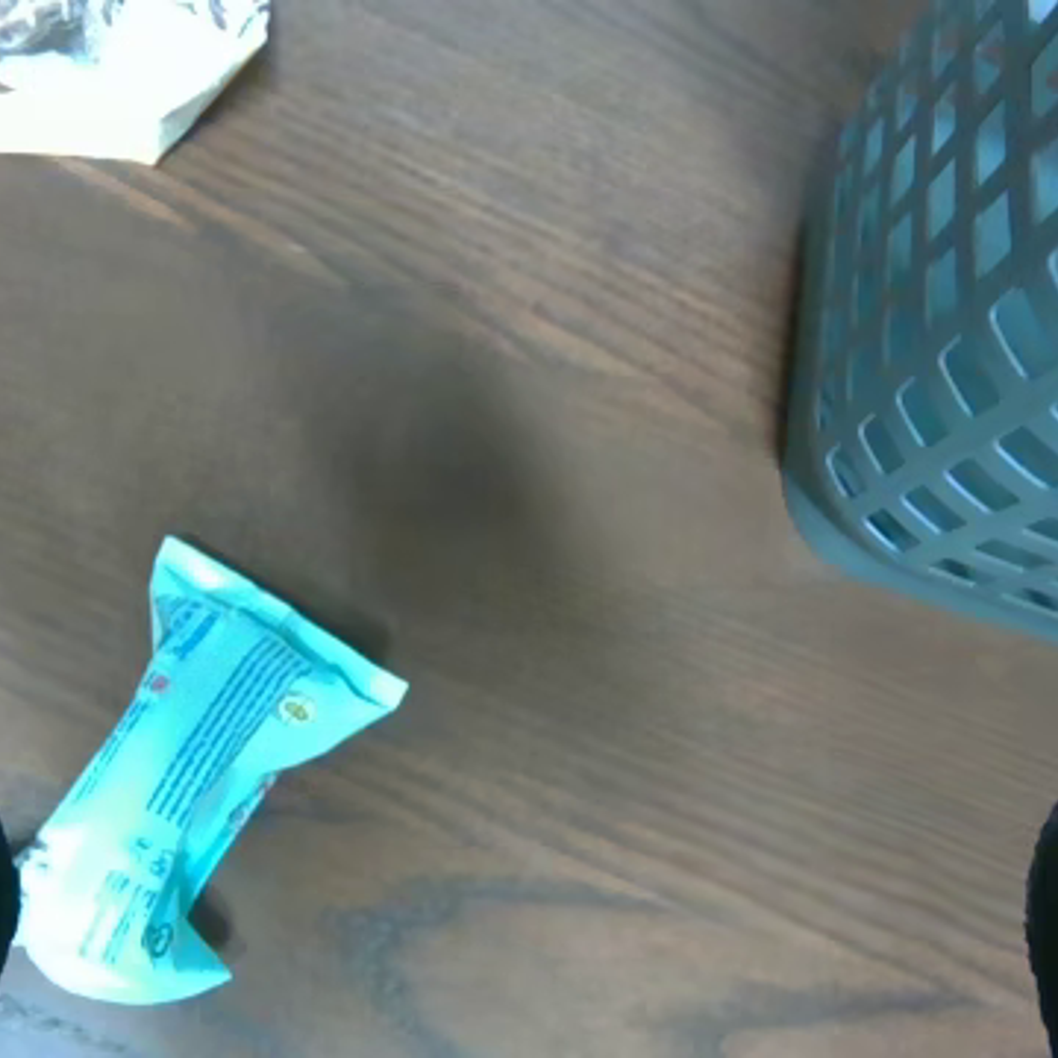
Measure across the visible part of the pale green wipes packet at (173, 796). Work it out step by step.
Actual size ~ 11.2 cm
Endpoints: (60, 982), (289, 609)
Apparent size = sqrt((289 - 60)**2 + (982 - 609)**2) = 438 px
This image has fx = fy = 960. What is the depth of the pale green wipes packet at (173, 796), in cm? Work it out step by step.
Distance = focal length * actual size / apparent size = 960 * 11.2 / 438 = 24.5 cm
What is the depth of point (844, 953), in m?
0.315
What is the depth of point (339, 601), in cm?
31.6
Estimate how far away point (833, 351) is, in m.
0.345
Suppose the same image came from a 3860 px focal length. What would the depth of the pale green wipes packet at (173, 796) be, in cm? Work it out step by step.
Distance = focal length * actual size / apparent size = 3860 * 11.2 / 438 = 98.7 cm
